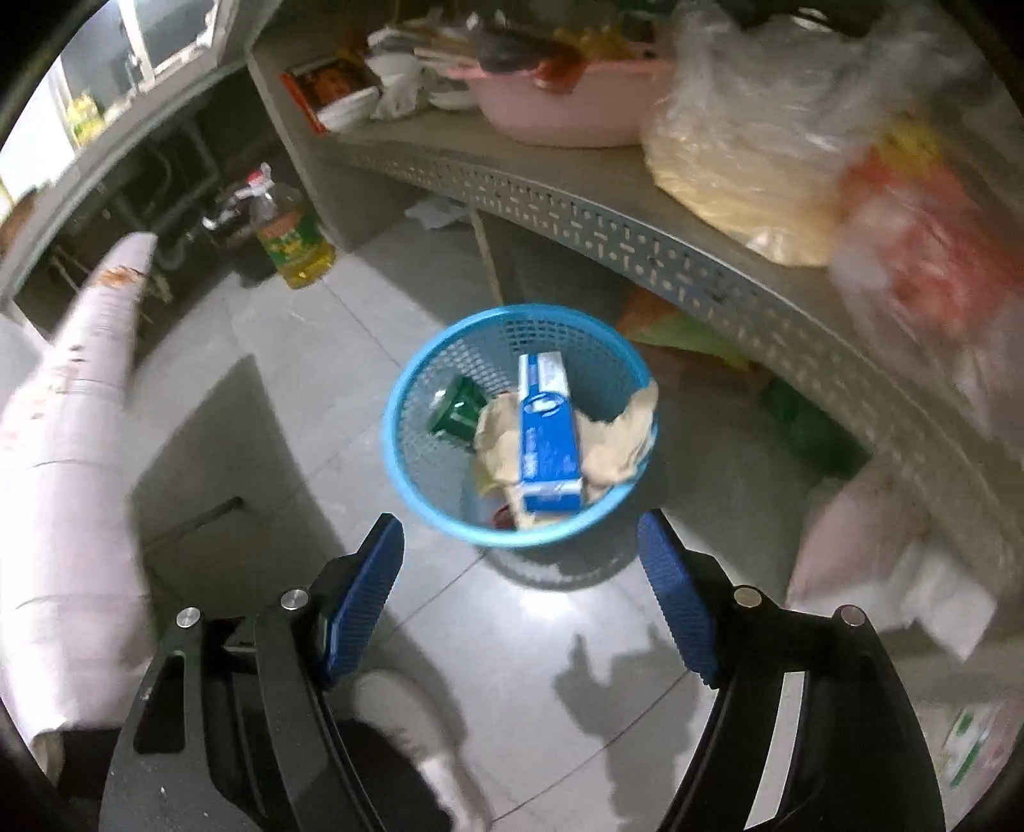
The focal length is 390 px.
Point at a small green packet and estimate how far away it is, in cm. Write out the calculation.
Pixel: (455, 413)
Endpoints: (450, 436), (470, 378)
Apparent size = √((470 − 450)² + (436 − 378)²) = 61 px
Physical size ≈ 7.1 cm
Depth = focal length × physical size / apparent size = 390 × 7.1 / 61 = 45.4 cm
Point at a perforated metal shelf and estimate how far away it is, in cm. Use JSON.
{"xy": [614, 237], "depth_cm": 28.6}
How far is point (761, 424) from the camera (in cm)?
51.0
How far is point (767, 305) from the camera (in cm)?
21.6
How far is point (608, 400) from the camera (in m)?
0.43
